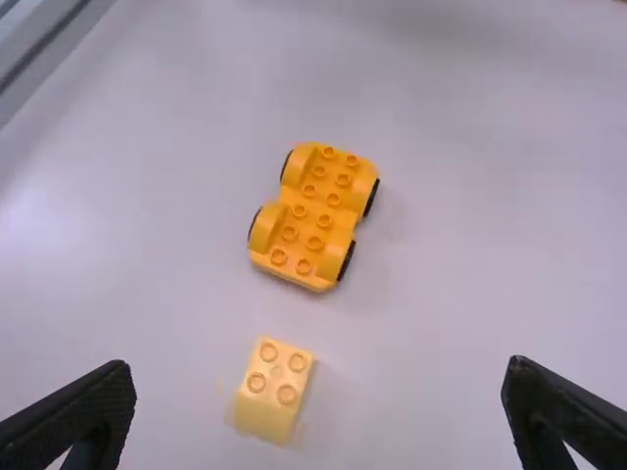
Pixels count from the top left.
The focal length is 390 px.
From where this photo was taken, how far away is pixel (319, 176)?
around 241mm
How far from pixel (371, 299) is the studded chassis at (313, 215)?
around 62mm
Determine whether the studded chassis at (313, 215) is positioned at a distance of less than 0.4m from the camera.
yes
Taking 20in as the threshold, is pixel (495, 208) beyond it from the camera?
no
